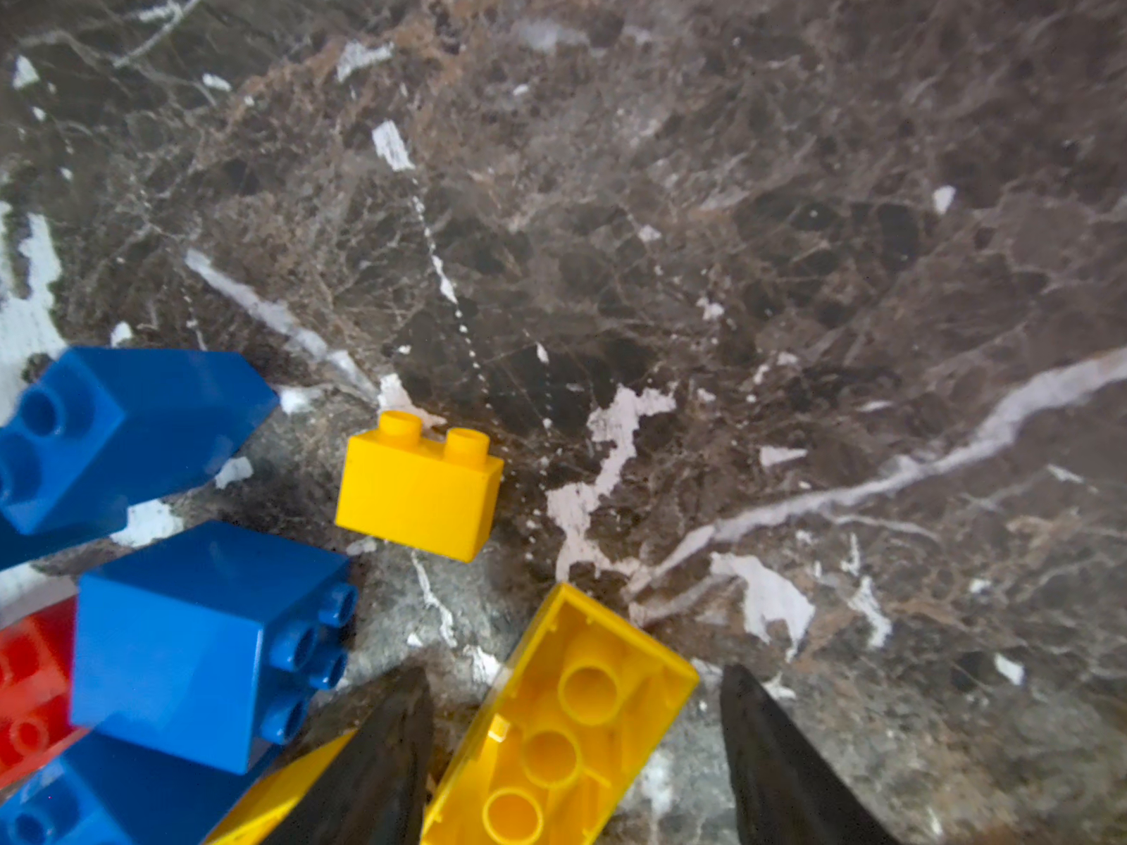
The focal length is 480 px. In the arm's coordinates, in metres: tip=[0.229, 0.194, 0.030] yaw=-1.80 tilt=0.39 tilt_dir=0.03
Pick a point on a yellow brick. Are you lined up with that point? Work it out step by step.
Yellow brick: at (565, 731)
Spot straight below the gripper: (574, 693)
Gap right in the picture ≈ -0.002 m
Gap up in the picture ≈ -0.007 m
Picture right, in the arm's axes = (cos(yaw), sin(yaw)) = (cos(-1.80), sin(-1.80)) = (-0.227, -0.974)
Picture up, in the arm's axes = (-sin(yaw), cos(yaw)) = (0.974, -0.227)
Move = gap right × picture right + gap up × picture up = -0.002 × (-0.227, -0.974) + (-0.007) × (0.974, -0.227) = (-0.006, 0.004) m
Goal = tip + move = (0.229, 0.194) + (-0.006, 0.004) = (0.223, 0.198) m
Distance to move = √((-0.006)² + 0.004²) = 0.007 m
Lined up (within 0.02 m)? 0.007 < 0.02, so yes
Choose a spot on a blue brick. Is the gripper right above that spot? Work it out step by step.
Blue brick: at (115, 793)
Spot straight below the gripper: (574, 693)
Gap right in the picture ≈ -0.092 m
Gap up in the picture ≈ -0.020 m
Picture right, in the arm's axes = (cos(yaw), sin(yaw)) = (cos(-1.80), sin(-1.80)) = (-0.227, -0.974)
Picture up, in the arm's axes = (-sin(yaw), cos(yaw)) = (0.974, -0.227)
Move = gap right × picture right + gap up × picture up = -0.092 × (-0.227, -0.974) + (-0.020) × (0.974, -0.227) = (0.001, 0.094) m
Goal = tip + move = (0.229, 0.194) + (0.001, 0.094) = (0.230, 0.288) m
Distance to move = √(0.001² + 0.094²) = 0.094 m
Lined up (within 0.02 m)? 0.094 ≥ 0.02, so no
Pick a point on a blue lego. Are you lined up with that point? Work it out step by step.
Blue lego: at (213, 620)
Spot straight below the gripper: (574, 693)
Gap right in the picture ≈ -0.071 m
Gap up in the picture ≈ 0.013 m
Picture right, in the arm's axes = (cos(yaw), sin(yaw)) = (cos(-1.80), sin(-1.80)) = (-0.227, -0.974)
Picture up, in the arm's axes = (-sin(yaw), cos(yaw)) = (0.974, -0.227)
Move = gap right × picture right + gap up × picture up = -0.071 × (-0.227, -0.974) + 0.013 × (0.974, -0.227) = (0.029, 0.066) m
Goal = tip + move = (0.229, 0.194) + (0.029, 0.066) = (0.258, 0.260) m
Distance to move = √(0.029² + 0.066²) = 0.072 m
Lined up (within 0.02 m)? 0.072 ≥ 0.02, so no
